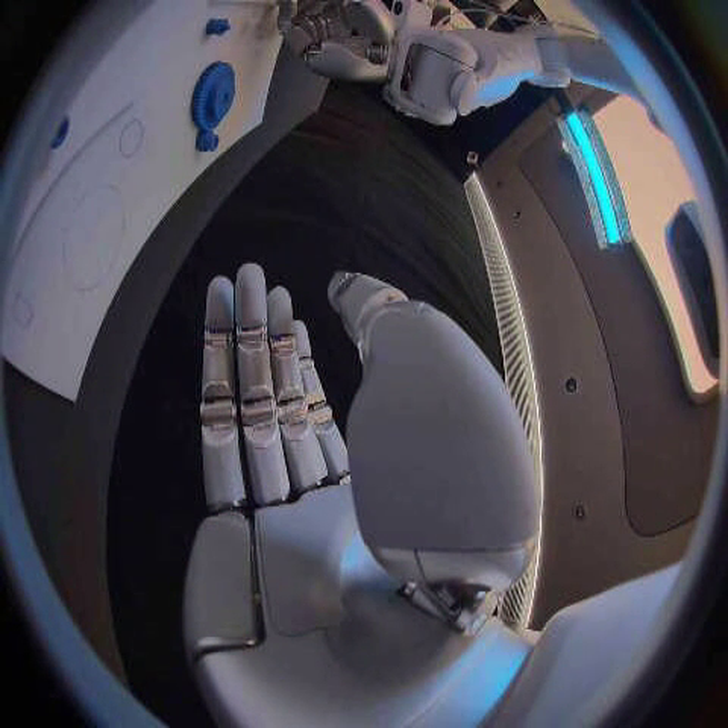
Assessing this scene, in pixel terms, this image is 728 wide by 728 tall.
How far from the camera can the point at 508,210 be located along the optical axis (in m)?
1.384

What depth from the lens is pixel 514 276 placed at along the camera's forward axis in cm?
124.2

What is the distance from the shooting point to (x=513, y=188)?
4.441 feet

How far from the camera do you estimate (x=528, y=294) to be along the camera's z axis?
1.112m

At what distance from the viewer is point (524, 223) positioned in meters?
1.218

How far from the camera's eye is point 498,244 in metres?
1.407

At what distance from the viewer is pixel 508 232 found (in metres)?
1.350
